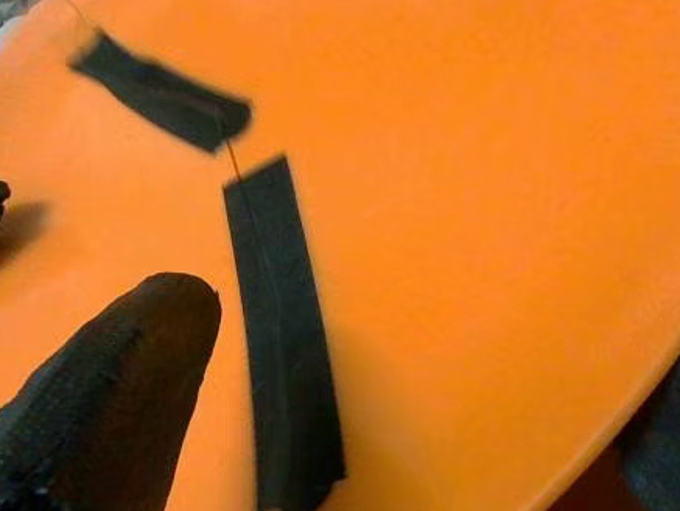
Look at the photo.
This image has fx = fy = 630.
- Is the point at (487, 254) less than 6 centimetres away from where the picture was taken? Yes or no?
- No
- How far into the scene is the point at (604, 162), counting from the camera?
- Approximately 9.6 centimetres
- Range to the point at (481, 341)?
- Approximately 9.8 centimetres
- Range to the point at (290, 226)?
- Approximately 13.9 centimetres
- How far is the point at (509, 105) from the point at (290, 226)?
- Approximately 5.3 centimetres
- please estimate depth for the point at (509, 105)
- Approximately 11.9 centimetres
